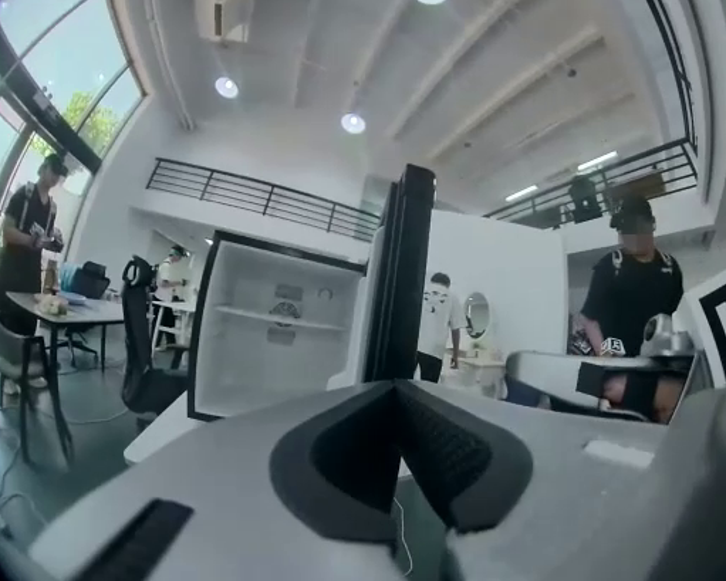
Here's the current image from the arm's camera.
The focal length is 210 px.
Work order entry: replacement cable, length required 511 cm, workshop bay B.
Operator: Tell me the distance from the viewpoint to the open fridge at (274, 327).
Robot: 0.70 metres
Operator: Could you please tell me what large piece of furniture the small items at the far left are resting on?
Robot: On a table.
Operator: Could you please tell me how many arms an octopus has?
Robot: An octopus has eight arms.
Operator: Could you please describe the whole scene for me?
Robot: The view looks out from a gripper, with dark jaws in the foreground, into a bright white room with a high beamed ceiling, round lights and a railed upper level. A small open fridge stands near the middle, with tables and chairs to the left. Several people in dark or white tops are standing around the room, some of them near tables.
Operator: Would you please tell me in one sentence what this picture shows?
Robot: It shows a wide-angle view from a gripper inside a tall white room where several people stand around an open fridge, tables and chairs.
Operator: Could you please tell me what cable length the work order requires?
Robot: The work order requires a cable length of 511 cm.
